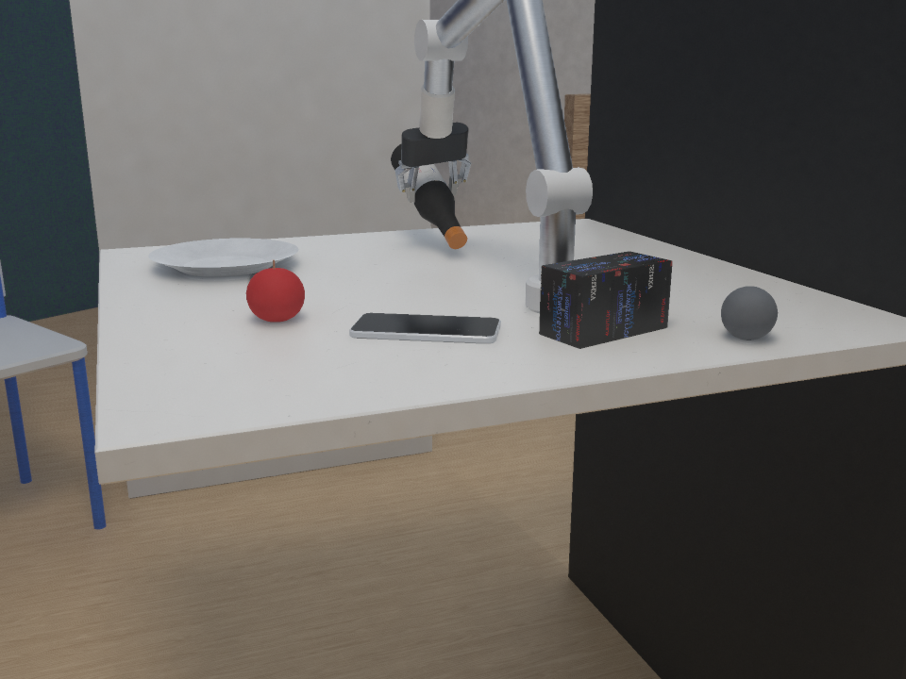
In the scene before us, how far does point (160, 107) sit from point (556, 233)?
1364 millimetres

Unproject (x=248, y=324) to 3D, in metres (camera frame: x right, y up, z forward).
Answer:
(-0.228, 0.016, 0.979)

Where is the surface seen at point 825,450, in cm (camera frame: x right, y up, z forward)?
(48.9, -14.6, 115.4)

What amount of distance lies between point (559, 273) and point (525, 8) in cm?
33.2

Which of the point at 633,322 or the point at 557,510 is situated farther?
the point at 557,510

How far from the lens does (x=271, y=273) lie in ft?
3.170

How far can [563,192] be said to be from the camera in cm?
98.1

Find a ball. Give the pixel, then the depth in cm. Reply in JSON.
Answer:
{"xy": [748, 313], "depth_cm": 89.5}

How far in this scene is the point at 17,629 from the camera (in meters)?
1.738

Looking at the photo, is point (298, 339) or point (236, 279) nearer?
point (298, 339)

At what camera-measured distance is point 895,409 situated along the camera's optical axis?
1.040 m

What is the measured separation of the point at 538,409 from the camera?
0.789 metres

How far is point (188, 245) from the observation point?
1.315 metres

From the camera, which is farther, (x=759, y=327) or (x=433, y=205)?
(x=433, y=205)

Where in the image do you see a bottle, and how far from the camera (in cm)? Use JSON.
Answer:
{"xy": [434, 201], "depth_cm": 133.3}

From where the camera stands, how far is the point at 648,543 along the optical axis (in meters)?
1.592

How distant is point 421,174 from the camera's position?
1368mm

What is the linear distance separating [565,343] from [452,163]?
51.7cm

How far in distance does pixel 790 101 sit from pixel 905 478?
1.633 feet
